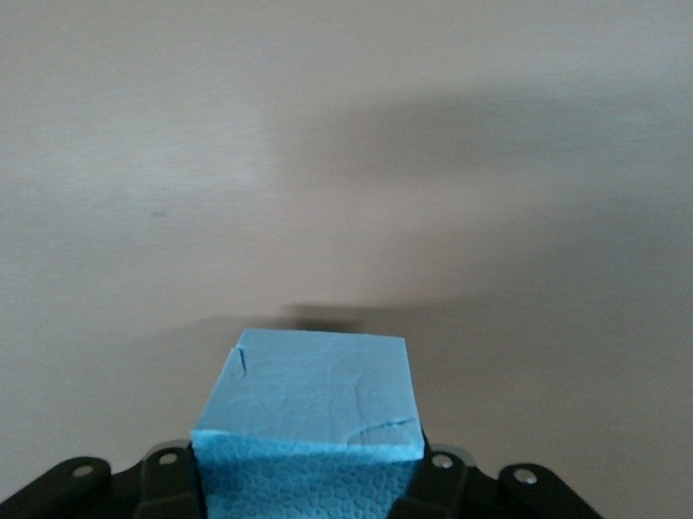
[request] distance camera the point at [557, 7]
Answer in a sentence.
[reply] The photo places the point at [557, 7] at a depth of 168mm.
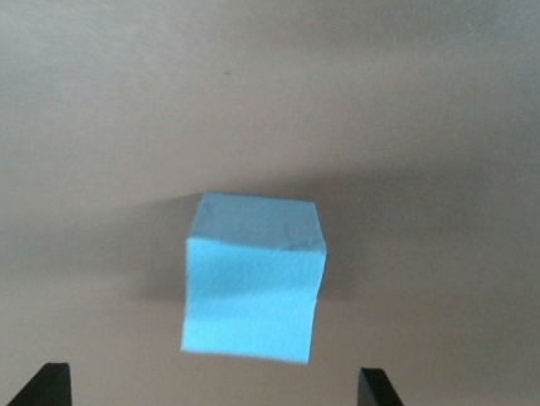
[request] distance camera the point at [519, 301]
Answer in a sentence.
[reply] The photo places the point at [519, 301] at a depth of 286mm.
